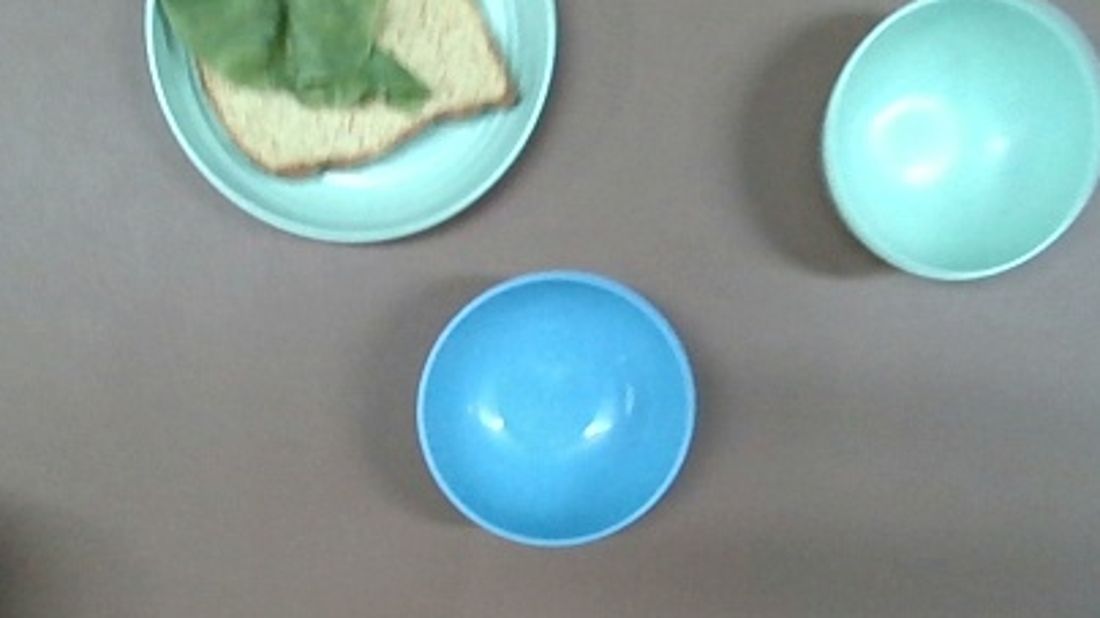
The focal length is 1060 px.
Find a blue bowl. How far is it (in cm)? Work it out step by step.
Pixel: (556, 385)
Edge pixels: (417, 409), (692, 409)
Apparent size = 692 - 417 = 275 px
Physical size ≈ 13.6 cm
Distance = focal length × physical size / apparent size = 1060 × 13.6 / 275 = 52.4 cm
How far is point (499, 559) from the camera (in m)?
0.583
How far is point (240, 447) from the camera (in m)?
0.569
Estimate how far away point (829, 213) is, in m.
0.556
